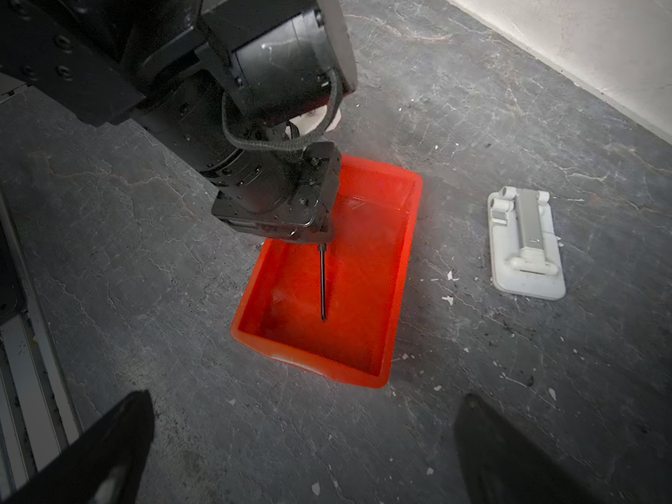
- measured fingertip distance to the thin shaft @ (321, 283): 0.231 m
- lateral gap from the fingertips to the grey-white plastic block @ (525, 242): 0.225 m right
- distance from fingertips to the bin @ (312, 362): 0.172 m
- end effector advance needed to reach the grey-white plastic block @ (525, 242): 0.218 m
